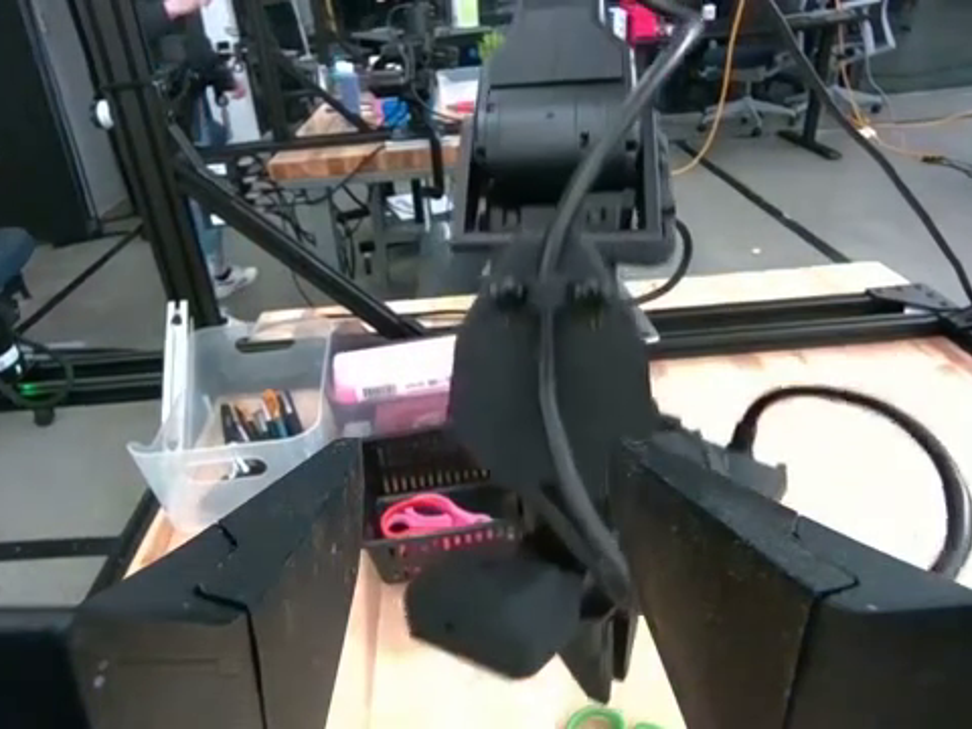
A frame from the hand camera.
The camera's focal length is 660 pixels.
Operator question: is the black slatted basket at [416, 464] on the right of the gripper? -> no
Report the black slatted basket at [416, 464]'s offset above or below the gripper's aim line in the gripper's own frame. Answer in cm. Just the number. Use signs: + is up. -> -19.6
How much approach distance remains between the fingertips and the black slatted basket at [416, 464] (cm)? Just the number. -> 34.7
